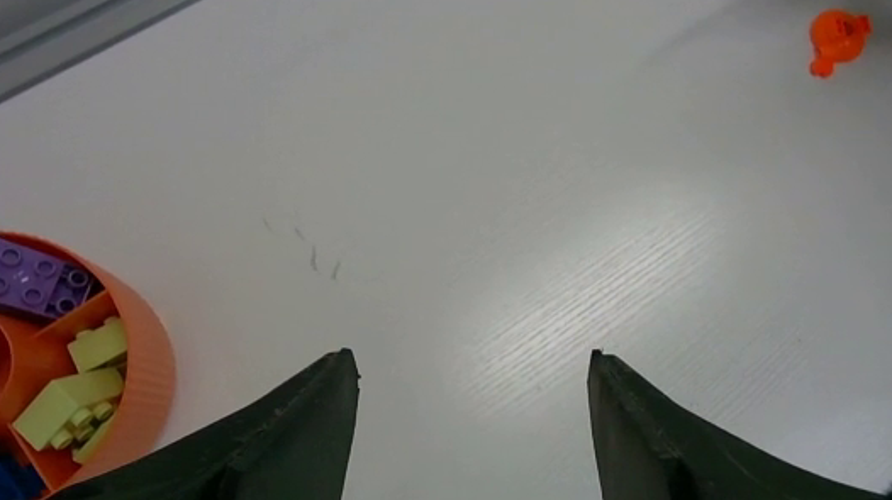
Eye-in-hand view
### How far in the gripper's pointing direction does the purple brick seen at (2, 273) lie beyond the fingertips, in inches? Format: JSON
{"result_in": 5.6}

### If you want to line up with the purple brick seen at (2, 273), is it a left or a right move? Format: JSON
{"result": "left"}

